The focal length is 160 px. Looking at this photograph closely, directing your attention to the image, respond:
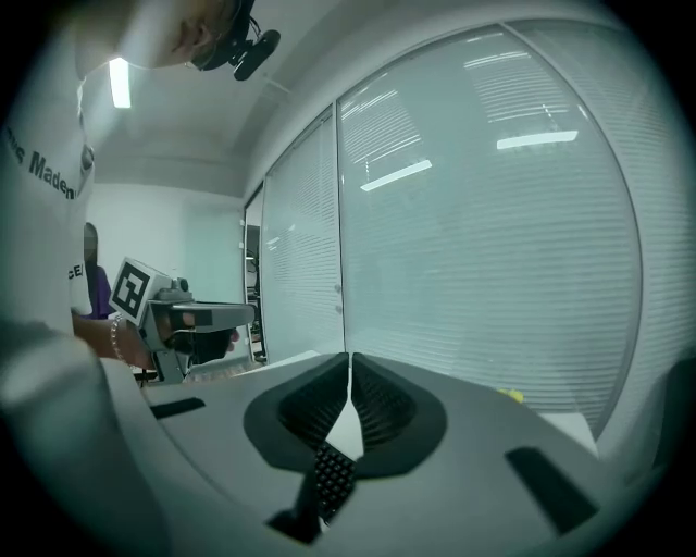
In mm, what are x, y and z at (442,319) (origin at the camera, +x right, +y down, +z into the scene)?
(306, 145, 486)

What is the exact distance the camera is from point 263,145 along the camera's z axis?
5.053 ft

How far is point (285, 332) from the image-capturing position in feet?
3.728

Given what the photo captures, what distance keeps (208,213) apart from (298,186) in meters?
1.630

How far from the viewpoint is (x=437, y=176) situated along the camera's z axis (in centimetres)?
46.4

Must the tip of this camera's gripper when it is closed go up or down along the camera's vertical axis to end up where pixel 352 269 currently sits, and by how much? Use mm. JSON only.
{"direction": "up", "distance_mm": 78}

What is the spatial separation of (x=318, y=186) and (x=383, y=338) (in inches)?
33.94

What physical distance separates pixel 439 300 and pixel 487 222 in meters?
0.282

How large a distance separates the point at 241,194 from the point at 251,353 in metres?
2.293

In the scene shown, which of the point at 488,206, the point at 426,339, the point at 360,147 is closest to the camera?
the point at 488,206

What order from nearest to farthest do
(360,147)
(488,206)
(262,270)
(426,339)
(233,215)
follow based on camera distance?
(488,206)
(426,339)
(360,147)
(262,270)
(233,215)

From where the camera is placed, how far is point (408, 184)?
0.534 m

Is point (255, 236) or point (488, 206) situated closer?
point (488, 206)

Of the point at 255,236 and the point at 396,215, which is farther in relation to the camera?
the point at 255,236

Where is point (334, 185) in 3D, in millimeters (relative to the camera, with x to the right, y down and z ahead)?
(-73, -459, 779)

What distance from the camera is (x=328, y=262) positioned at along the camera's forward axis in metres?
0.804

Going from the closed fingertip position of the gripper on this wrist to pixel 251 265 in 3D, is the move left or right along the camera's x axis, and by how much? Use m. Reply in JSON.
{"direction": "left", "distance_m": 1.301}

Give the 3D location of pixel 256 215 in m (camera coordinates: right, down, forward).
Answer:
(-1.159, -0.741, 1.836)

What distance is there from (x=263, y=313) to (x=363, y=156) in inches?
58.32

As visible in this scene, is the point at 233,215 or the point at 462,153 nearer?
the point at 462,153

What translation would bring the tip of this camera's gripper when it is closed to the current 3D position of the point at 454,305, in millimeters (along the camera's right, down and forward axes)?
(338, 42, 354)

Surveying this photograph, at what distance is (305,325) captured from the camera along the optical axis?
95.6cm

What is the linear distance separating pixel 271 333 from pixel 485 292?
150.2cm

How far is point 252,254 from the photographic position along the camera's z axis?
2049 mm

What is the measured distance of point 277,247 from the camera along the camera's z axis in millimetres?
1192

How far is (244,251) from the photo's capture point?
1.954 m

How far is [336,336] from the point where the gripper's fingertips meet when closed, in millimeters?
710
